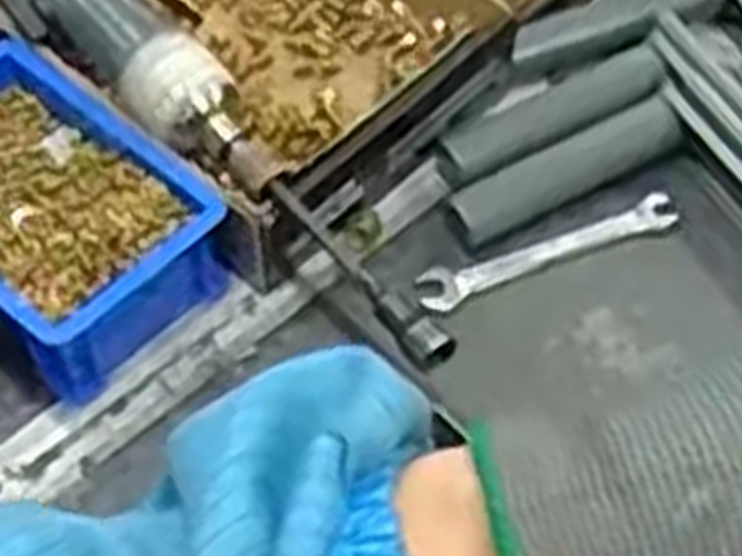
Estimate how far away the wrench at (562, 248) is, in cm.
70.4
